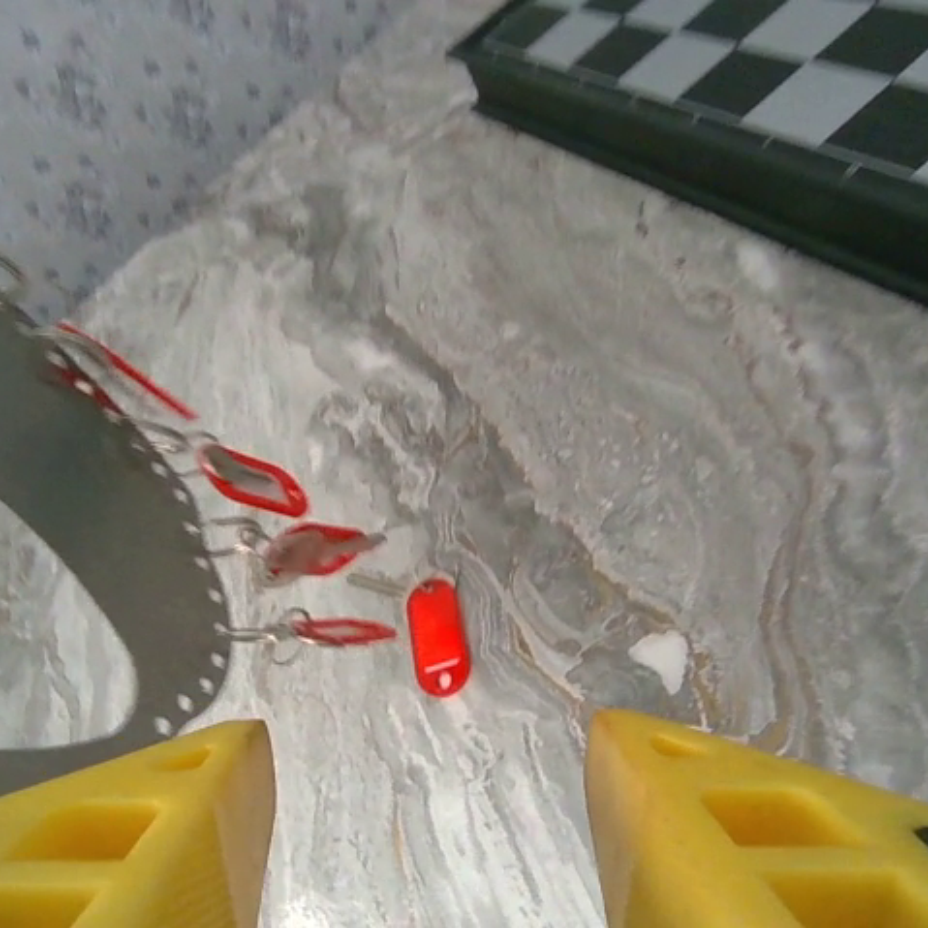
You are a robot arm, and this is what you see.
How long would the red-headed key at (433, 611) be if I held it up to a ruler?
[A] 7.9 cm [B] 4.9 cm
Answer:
B
